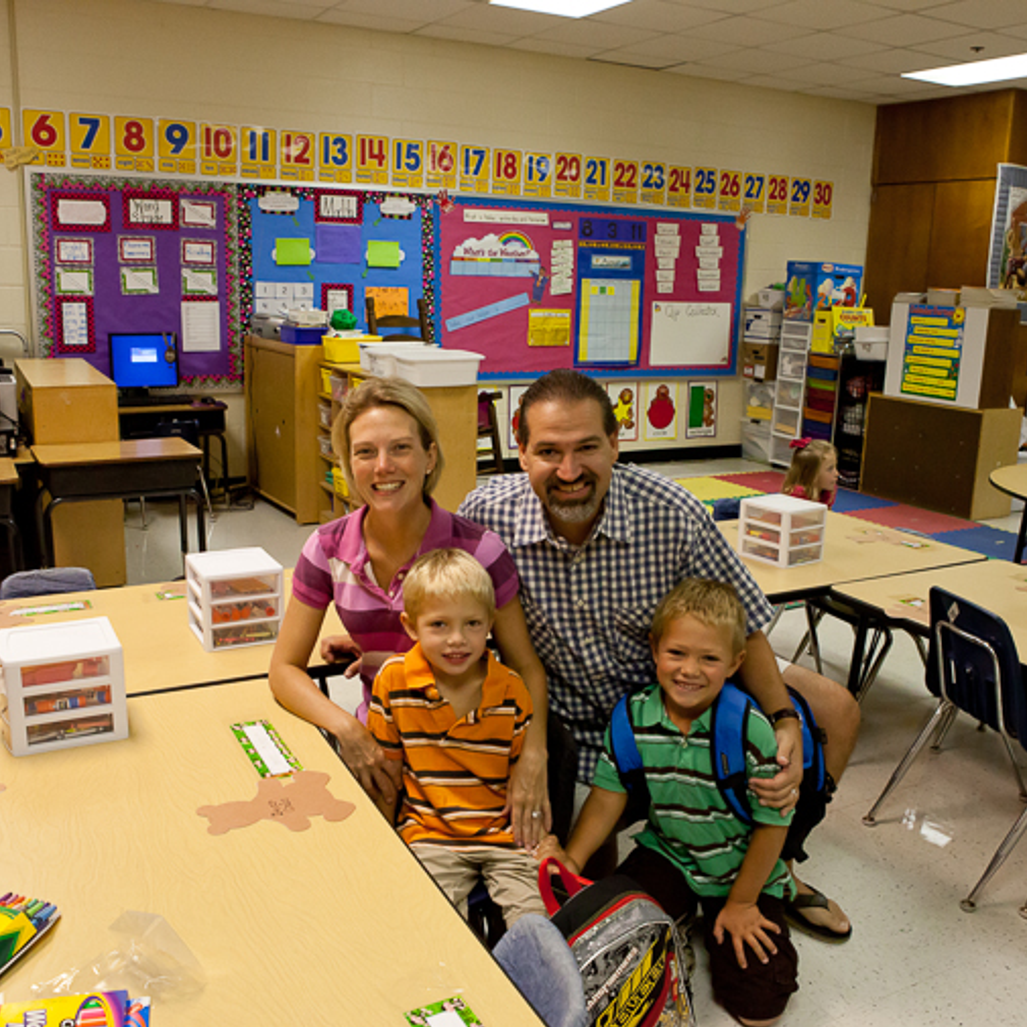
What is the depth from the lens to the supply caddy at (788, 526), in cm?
348.2
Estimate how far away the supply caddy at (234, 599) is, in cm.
251.2
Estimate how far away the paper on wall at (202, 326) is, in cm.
693.4
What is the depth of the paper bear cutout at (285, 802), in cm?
175.3
